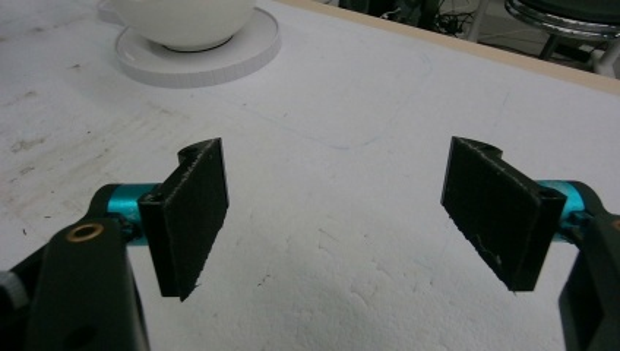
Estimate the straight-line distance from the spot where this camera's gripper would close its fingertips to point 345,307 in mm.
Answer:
72

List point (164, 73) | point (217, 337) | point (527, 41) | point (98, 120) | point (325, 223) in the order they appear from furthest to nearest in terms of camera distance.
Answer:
point (527, 41) → point (164, 73) → point (98, 120) → point (325, 223) → point (217, 337)

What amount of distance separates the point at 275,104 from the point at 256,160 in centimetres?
6.7

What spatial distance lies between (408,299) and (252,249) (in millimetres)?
86

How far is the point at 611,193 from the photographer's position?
20.2 centimetres

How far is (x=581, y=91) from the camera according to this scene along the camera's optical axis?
0.913ft

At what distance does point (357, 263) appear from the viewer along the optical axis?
6.70 inches

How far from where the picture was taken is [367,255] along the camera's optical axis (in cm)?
17.3

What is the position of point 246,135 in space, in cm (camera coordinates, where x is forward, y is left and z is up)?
(24.1, 4.8, 3.0)

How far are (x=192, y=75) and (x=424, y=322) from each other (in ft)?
0.848

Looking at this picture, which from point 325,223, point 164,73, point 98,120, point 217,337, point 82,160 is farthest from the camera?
point 164,73

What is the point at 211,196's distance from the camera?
9.8cm

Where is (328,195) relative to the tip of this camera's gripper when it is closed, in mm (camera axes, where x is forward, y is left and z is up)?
(89, -3, -6)

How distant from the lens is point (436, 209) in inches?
7.62

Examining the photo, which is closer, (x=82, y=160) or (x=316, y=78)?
(x=82, y=160)

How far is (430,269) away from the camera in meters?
0.168

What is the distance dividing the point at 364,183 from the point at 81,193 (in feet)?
0.602

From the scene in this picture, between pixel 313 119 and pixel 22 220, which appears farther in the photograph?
pixel 313 119

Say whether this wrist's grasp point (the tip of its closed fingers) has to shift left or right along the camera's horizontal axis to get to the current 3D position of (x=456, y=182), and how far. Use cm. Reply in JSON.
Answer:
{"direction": "right", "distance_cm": 3.8}

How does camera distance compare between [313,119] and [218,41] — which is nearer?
[313,119]

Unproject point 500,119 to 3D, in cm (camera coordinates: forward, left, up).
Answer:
(25.3, -15.3, 4.5)

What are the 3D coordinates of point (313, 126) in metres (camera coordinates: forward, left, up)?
(0.248, -0.003, 0.038)

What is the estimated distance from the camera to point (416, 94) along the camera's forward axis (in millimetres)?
277

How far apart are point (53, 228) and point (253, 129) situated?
14.0 cm

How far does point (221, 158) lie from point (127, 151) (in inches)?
6.11

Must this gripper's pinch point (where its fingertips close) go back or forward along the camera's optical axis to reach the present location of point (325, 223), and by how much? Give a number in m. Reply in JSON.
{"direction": "forward", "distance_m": 0.075}

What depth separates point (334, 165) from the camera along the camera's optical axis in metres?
0.219
